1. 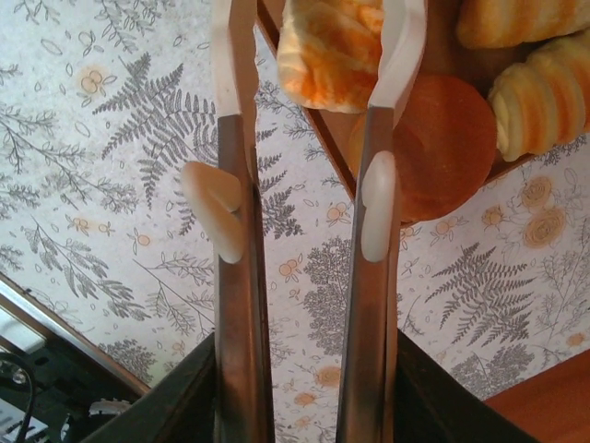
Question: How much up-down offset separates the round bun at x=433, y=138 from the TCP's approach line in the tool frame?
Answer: Up by 0.9 inches

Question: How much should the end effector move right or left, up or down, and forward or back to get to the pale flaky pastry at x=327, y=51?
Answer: Right by 0.5 inches / up by 2.7 inches / forward by 4.5 inches

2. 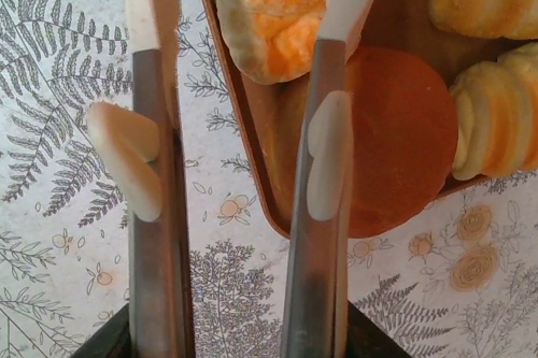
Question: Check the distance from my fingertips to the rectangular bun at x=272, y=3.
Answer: ~4.1 inches

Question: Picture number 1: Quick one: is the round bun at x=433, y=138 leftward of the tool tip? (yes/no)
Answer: No

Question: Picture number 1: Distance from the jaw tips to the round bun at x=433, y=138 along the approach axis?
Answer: ~5.2 inches

